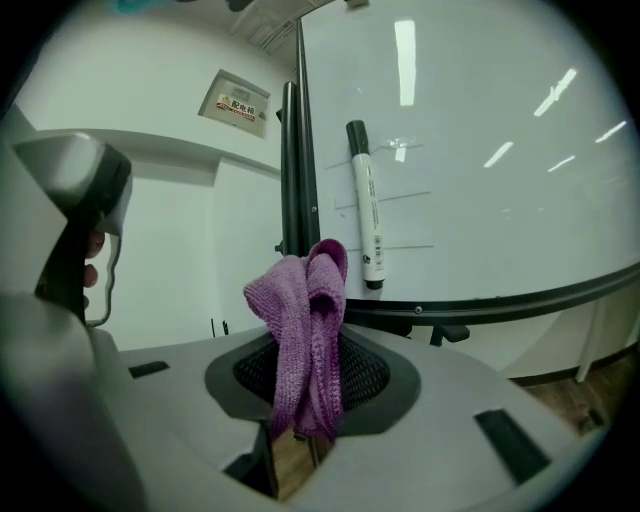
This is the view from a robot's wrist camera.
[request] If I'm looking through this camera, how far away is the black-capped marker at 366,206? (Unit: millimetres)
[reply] Approximately 114 mm.
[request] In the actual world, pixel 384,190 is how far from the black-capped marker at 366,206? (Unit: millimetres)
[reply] Approximately 24 mm.
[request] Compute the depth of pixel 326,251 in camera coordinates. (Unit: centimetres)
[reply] Approximately 11.5 cm.
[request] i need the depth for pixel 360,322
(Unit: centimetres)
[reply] Approximately 12.6 cm.
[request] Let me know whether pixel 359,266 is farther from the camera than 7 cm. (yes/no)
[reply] Yes.
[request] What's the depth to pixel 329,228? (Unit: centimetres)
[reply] Approximately 14.3 cm.
